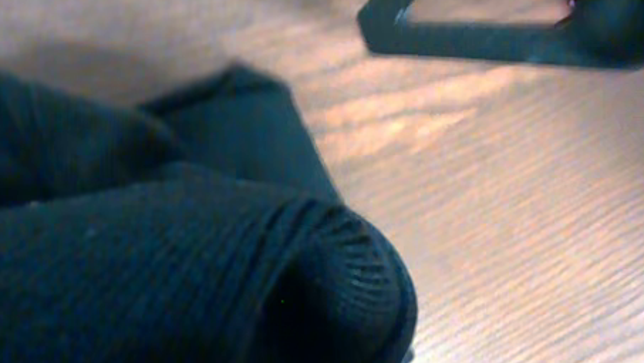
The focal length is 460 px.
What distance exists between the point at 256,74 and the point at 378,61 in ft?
0.23

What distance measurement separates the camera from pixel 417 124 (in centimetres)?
26.1

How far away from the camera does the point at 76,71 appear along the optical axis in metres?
0.23

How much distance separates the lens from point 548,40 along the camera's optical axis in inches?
4.80

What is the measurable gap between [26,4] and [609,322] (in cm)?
35.4

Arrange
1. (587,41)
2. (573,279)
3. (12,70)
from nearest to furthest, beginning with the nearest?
(587,41), (12,70), (573,279)

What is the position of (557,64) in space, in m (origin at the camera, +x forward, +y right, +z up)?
(0.125, 0.064, 0.031)

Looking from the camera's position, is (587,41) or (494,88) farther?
(494,88)

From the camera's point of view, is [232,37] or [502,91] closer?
[232,37]

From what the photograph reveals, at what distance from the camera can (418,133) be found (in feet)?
0.85

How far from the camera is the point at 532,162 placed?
27.1 cm

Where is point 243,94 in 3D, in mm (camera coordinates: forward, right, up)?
(243, -40, 45)

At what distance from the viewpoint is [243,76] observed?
0.25 metres

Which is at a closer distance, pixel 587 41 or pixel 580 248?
pixel 587 41

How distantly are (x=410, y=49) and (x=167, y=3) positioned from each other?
155 mm

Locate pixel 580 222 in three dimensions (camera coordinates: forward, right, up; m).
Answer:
(0.269, 0.154, -0.024)

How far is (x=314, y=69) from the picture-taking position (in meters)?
0.26

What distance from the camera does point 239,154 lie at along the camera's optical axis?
23.1 centimetres

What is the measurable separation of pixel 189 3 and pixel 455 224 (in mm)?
185

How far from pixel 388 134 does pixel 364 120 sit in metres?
0.01

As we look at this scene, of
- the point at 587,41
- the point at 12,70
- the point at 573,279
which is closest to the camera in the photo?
the point at 587,41

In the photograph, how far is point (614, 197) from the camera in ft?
0.91

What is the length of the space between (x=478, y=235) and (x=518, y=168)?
0.160ft
